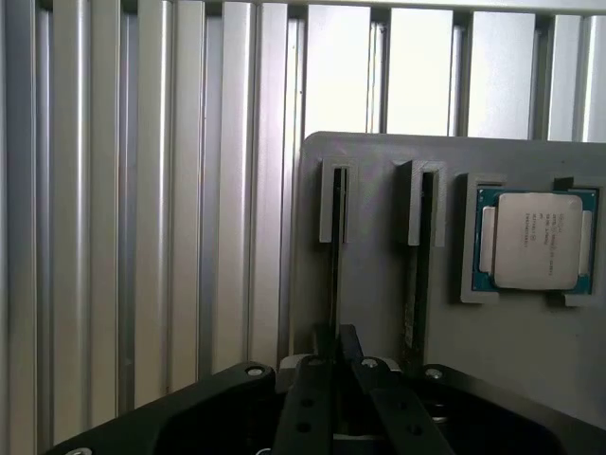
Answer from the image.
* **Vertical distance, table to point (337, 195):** 2.6cm
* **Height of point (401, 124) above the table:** 0.0cm
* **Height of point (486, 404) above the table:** 9.3cm
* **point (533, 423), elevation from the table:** 10.3cm
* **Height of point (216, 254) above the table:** 0.0cm
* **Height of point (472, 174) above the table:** 1.8cm
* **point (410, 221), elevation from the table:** 3.0cm
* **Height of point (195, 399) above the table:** 9.3cm
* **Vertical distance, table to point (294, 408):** 9.8cm
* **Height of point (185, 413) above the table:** 9.7cm
